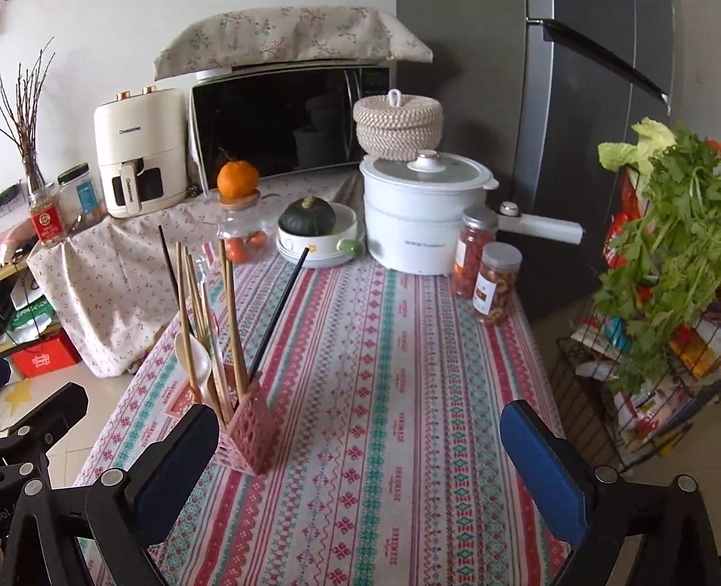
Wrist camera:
**Question:** How far back from the lens is the surface at <475, 354>? Give it in mm.
**Answer:** 457 mm.

**Question:** How much farther away does the surface at <351, 221> sit than the surface at <514, 547>? Give it in mm.
**Answer:** 399 mm.

**Question:** Kindly provide the distance between the surface at <514, 547> and the surface at <367, 215>. Give it in mm.
**Answer:** 567 mm.

